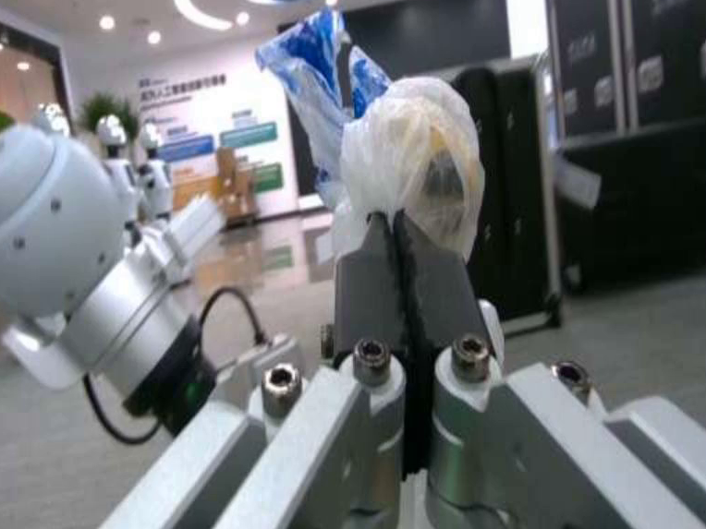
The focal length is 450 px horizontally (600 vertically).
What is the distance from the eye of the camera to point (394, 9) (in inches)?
229.60

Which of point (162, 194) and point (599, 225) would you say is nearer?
point (599, 225)

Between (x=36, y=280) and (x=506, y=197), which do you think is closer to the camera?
(x=36, y=280)

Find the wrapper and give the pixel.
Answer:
(387, 133)

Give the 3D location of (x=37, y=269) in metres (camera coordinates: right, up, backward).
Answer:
(-0.223, -0.002, -0.314)

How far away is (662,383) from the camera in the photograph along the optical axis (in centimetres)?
107.7

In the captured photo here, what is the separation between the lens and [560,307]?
1509 mm

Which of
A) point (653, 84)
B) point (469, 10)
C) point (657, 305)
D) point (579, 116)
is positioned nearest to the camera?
point (657, 305)

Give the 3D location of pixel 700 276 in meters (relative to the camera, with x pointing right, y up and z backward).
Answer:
(1.244, -0.032, -1.604)

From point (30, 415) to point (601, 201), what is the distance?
2137 mm

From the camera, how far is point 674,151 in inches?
62.15

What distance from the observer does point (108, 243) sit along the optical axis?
1.137 feet

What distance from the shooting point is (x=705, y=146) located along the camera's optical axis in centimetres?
159.3

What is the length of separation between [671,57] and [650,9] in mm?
218

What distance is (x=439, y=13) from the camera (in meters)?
5.848

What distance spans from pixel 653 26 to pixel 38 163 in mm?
2506

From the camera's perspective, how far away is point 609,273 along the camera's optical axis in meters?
1.678

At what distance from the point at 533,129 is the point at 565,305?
49.6 cm
